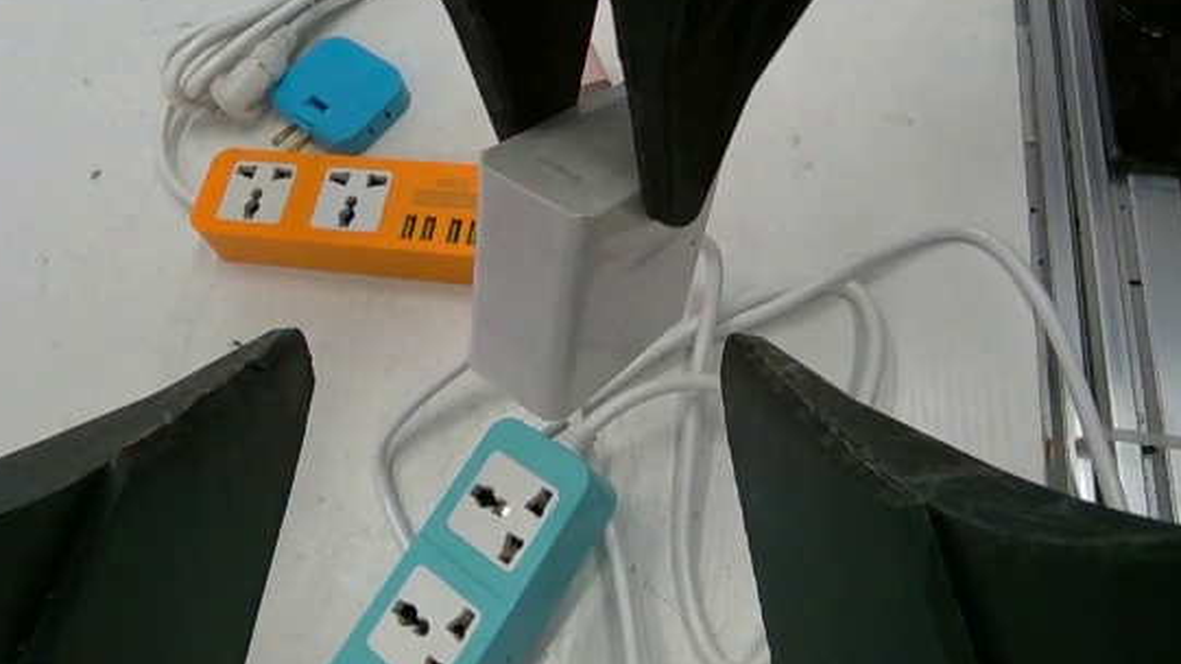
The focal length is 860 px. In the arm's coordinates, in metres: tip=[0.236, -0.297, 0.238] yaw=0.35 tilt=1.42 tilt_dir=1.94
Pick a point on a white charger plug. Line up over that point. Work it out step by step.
White charger plug: at (581, 276)
Going straight down, the gripper lands at: (543, 427)
Error right in the image: about 0.012 m
Error up in the image: about 0.018 m
Image right, in the arm's axes = (cos(yaw), sin(yaw)) = (cos(0.35), sin(0.35)) = (0.939, 0.343)
Image up, in the arm's axes = (-sin(yaw), cos(yaw)) = (-0.343, 0.939)
Move = error right * image right + error up * image up = 0.012 * (0.939, 0.343) + 0.018 * (-0.343, 0.939) = (0.005, 0.021) m
Target = tip + move = (0.236, -0.297) + (0.005, 0.021) = (0.241, -0.276) m
Length of the move = sqrt(0.005^2 + 0.021^2) = 0.022 m
Already lined up (within 0.02 m)? 0.022 >= 0.02, so no
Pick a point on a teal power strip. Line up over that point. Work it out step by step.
Teal power strip: at (468, 599)
Going straight down, the gripper lands at: (543, 427)
Error right in the image: about -0.048 m
Error up in the image: about -0.011 m
Image right, in the arm's axes = (cos(yaw), sin(yaw)) = (cos(0.35), sin(0.35)) = (0.939, 0.343)
Image up, in the arm's axes = (-sin(yaw), cos(yaw)) = (-0.343, 0.939)
Move = error right * image right + error up * image up = -0.048 * (0.939, 0.343) + (-0.011) * (-0.343, 0.939) = (-0.041, -0.027) m
Target = tip + move = (0.236, -0.297) + (-0.041, -0.027) = (0.195, -0.324) m
Length of the move = sqrt((-0.041)^2 + (-0.027)^2) = 0.049 m
Already lined up (within 0.02 m)? 0.049 >= 0.02, so no
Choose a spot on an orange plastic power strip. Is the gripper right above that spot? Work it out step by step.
Orange plastic power strip: at (396, 217)
Going straight down, the gripper lands at: (543, 427)
Error right in the image: about -0.093 m
Error up in the image: about 0.157 m
Image right, in the arm's axes = (cos(yaw), sin(yaw)) = (cos(0.35), sin(0.35)) = (0.939, 0.343)
Image up, in the arm's axes = (-sin(yaw), cos(yaw)) = (-0.343, 0.939)
Move = error right * image right + error up * image up = -0.093 * (0.939, 0.343) + 0.157 * (-0.343, 0.939) = (-0.141, 0.116) m
Target = tip + move = (0.236, -0.297) + (-0.141, 0.116) = (0.095, -0.181) m
Length of the move = sqrt((-0.141)^2 + 0.116^2) = 0.183 m
Lined up (within 0.02 m)? 0.183 >= 0.02, so no
